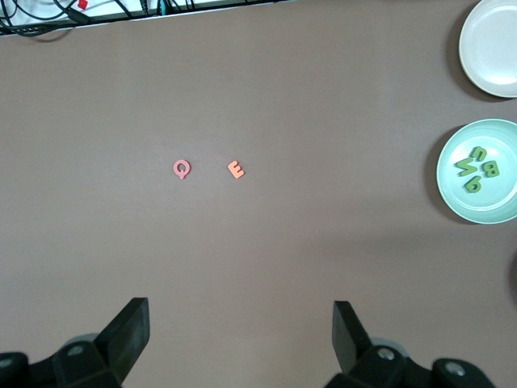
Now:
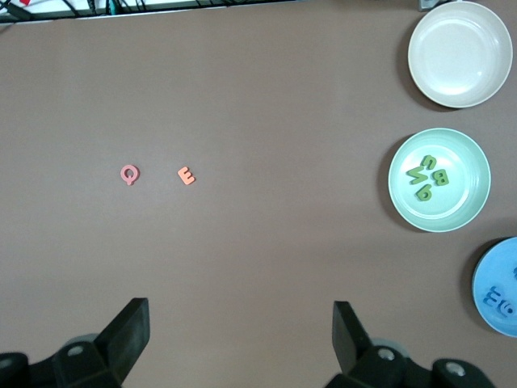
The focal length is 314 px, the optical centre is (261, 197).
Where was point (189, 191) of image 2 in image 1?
[238, 185]
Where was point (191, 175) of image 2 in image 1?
[240, 168]
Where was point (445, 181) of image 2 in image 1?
[495, 172]
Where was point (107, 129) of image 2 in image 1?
[160, 126]
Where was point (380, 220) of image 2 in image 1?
[427, 212]
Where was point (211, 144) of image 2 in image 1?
[259, 138]
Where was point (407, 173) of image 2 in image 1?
[455, 165]
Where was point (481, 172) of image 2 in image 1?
out of view
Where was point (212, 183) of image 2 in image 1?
[260, 177]
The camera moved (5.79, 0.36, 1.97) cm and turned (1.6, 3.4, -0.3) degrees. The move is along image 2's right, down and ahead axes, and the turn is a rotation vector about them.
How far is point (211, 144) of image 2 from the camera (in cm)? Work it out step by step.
Same point in image 1: (259, 138)
Lens distortion: small
Without the rotation = (259, 138) rotated by (-1.6, -3.4, 0.3) degrees = (241, 147)
Parallax in x = 241 - 211 = 30 px
Pixels from centre = 241 - 261 = -20 px
Depth = (focal length × move right - pixels from centre × move ahead) / parallax = (314 × 5.79 - (-20) × 1.97) / 30 = (1818.06 - (-39.4)) / 30 = 1857.46 / 30 = 61.9 cm
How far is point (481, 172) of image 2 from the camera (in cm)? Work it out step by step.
Same point in image 1: out of view, so can't triangulate
Depth ≈ 59.6 cm
